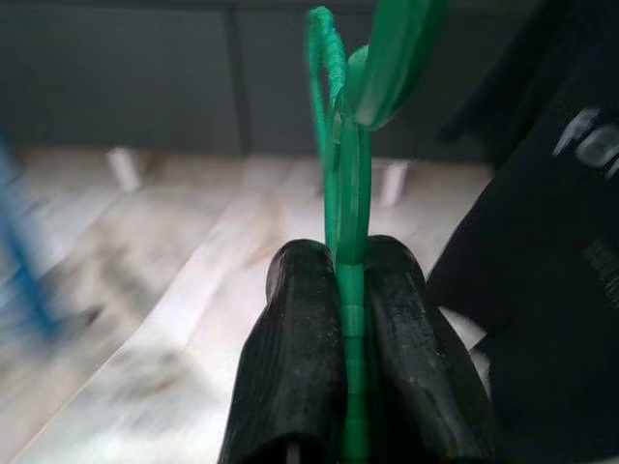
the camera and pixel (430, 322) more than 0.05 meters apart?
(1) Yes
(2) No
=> 1
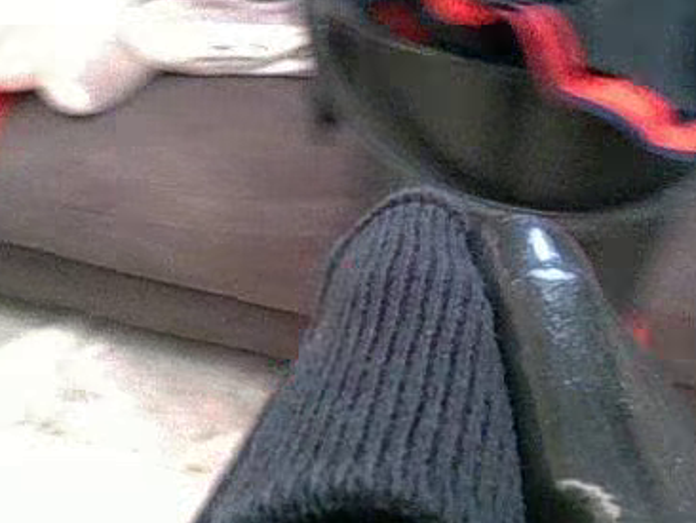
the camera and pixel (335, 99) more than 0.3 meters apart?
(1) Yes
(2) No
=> 1
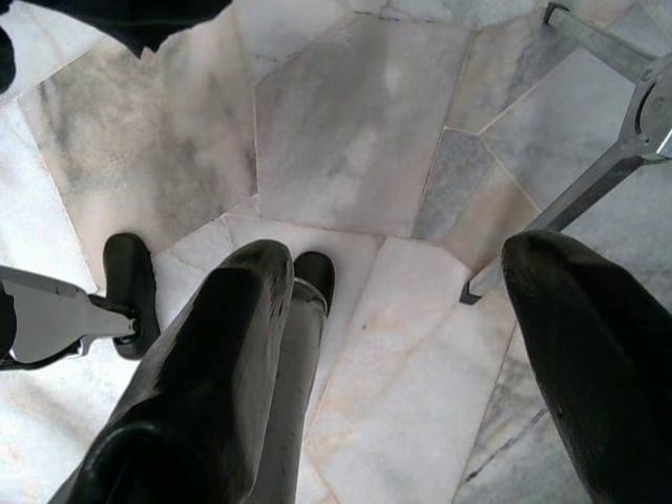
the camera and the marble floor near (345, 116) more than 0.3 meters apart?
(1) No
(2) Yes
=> 2
